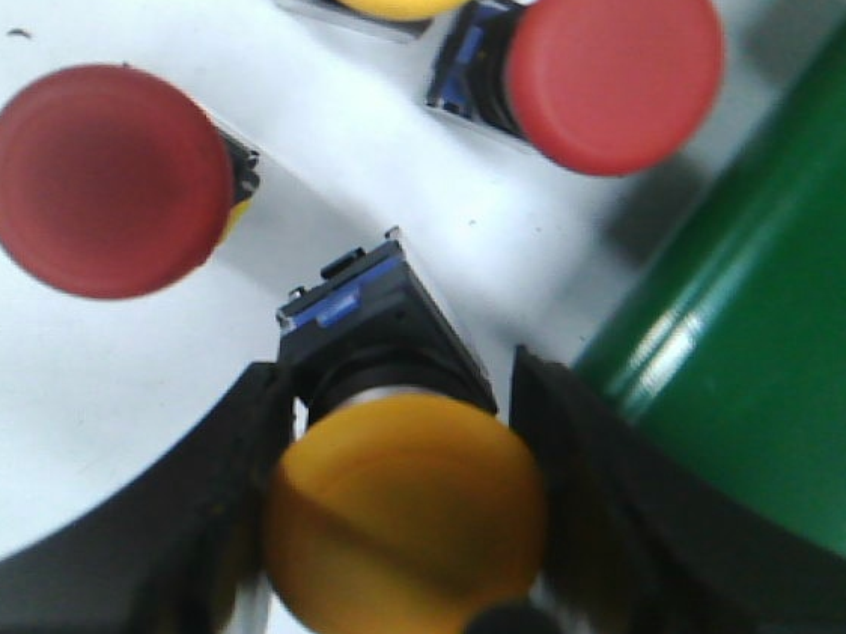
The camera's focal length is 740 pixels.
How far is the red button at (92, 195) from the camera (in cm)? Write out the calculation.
True span: about 3.7 cm
Edges: (22, 266), (188, 100)
Apparent span = sqrt((188 - 22)^2 + (266 - 100)^2) = 235 px
Depth = focal length * true span / apparent span = 740 * 3.7 / 235 = 11.7 cm
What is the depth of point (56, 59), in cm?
18.2
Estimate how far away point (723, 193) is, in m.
0.15
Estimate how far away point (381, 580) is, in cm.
9.0
